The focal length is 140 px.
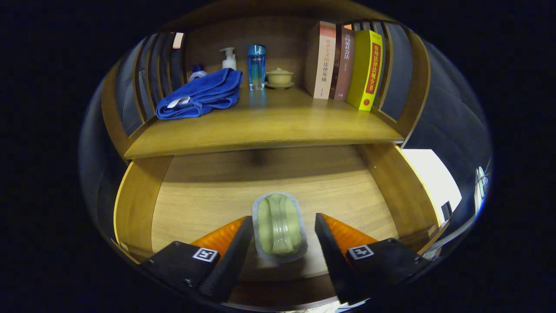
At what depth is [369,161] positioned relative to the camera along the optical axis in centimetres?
30.5

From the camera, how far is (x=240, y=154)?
33.3 cm

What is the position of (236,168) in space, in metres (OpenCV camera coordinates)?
(-0.099, 0.015, 0.301)

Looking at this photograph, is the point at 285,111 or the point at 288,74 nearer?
the point at 285,111

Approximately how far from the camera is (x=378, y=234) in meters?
0.192

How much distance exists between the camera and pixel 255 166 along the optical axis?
307mm

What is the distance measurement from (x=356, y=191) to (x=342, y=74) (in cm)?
32.2

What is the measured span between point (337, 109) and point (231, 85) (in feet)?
0.763

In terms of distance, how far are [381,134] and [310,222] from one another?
0.718 feet

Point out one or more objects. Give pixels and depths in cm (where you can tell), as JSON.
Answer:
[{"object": "wooden cabinet", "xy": [261, 126], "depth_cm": 20.2}, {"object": "countertop stand books", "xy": [343, 63], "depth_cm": 24.0}, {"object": "pump bottle", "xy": [229, 58]}, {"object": "pale green ridged soap dish", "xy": [279, 226]}, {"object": "lidded teacup", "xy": [279, 78], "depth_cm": 34.4}, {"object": "folded blue towel", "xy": [199, 96], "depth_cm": 21.3}]

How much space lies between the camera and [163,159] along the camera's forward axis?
10.39 inches

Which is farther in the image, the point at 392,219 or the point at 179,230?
the point at 392,219

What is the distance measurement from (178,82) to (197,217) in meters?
0.473

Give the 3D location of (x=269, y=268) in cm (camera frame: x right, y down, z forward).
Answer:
(-1.9, 18.7, 15.8)

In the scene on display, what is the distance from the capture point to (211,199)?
0.791 feet

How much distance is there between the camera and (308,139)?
18.2 centimetres

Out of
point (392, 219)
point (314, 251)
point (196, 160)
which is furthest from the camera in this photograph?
point (196, 160)

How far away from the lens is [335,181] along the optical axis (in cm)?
28.6
